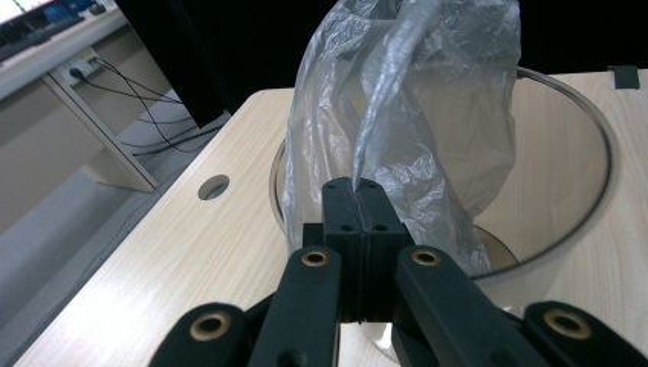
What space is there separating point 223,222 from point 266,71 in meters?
1.220

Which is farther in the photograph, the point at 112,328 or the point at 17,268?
the point at 17,268

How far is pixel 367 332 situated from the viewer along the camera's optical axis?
0.887ft

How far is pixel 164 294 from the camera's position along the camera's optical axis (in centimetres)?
36.5

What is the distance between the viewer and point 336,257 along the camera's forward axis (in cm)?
7.2

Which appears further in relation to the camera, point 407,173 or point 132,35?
point 132,35

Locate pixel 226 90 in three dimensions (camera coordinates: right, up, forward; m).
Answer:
(-0.454, 0.436, 1.549)

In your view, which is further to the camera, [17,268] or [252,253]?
[17,268]

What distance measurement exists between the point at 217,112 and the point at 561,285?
1694 millimetres

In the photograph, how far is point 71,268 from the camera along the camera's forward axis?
150.9 cm

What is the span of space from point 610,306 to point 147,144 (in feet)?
7.664

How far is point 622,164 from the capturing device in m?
0.309

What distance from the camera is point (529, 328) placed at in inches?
2.11

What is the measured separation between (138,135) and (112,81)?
84.3 centimetres

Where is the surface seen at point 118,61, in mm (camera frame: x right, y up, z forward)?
(-932, 554, 1492)

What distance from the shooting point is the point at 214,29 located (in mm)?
1412

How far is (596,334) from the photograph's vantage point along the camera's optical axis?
51mm

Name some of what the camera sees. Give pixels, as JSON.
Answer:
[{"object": "bag", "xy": [413, 98]}]
